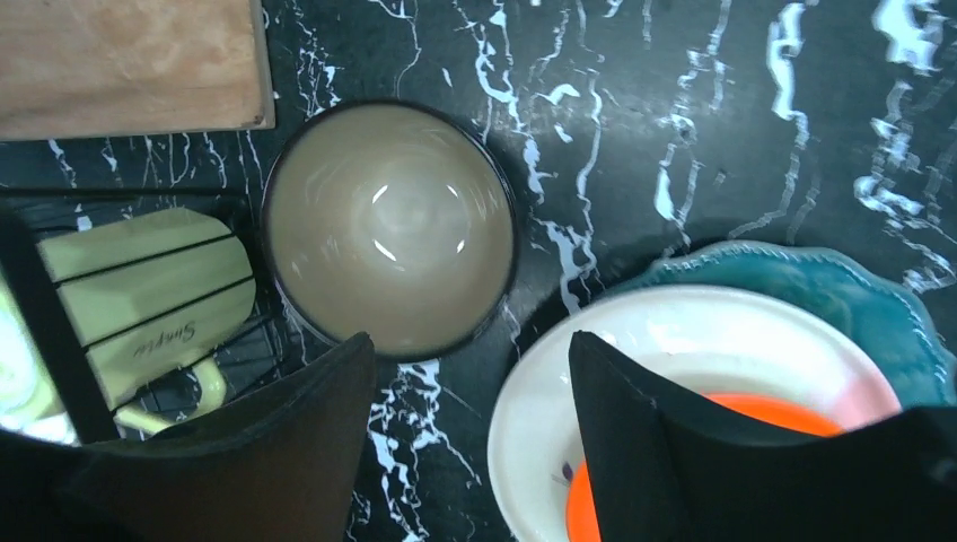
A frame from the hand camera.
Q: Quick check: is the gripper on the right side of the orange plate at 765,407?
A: no
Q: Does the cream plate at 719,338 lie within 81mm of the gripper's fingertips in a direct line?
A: no
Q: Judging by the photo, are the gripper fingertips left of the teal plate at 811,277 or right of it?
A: left
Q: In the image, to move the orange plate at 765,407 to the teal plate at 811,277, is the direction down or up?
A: up
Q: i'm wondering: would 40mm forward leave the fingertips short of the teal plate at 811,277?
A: yes
